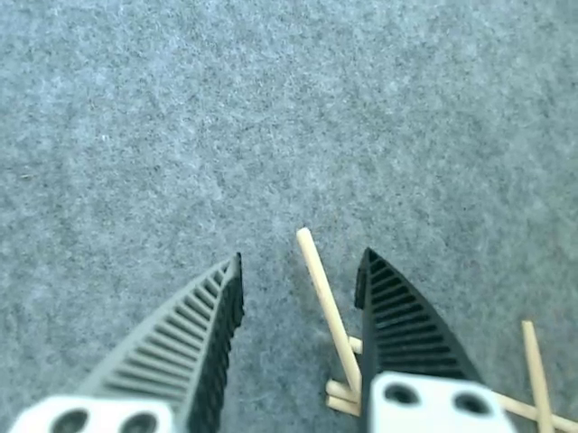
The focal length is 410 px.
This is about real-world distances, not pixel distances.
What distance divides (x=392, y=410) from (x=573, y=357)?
0.496 ft

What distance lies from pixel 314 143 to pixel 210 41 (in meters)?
0.06

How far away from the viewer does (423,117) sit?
0.17 metres

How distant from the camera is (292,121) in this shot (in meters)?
0.16

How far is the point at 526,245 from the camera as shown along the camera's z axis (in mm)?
177

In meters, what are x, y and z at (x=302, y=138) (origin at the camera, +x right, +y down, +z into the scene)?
(0.006, -0.033, 0.165)

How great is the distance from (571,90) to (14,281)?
245 mm

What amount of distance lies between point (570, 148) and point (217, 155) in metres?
0.16

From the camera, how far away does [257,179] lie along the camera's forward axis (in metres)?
0.16

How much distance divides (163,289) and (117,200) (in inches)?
1.48

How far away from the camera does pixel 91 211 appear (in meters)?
0.15

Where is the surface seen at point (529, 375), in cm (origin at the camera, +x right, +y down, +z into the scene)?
(10.3, 6.6, 17.3)

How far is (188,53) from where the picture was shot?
160 mm

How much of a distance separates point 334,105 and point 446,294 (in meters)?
0.09

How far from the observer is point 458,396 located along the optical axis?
0.08m

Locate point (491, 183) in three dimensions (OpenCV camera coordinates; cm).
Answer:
(8.7, -1.5, 17.6)

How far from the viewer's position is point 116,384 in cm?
8.0

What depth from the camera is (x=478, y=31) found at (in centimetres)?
17.9
